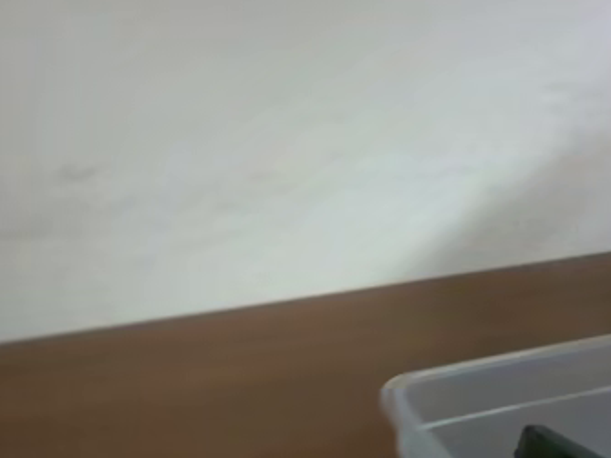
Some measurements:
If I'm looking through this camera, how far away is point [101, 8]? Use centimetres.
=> 54cm.
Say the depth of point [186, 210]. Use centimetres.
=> 61cm.
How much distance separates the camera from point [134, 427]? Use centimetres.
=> 45cm.
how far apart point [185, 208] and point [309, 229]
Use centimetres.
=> 14cm.
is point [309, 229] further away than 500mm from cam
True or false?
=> True.
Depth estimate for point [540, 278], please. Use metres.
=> 0.70m.
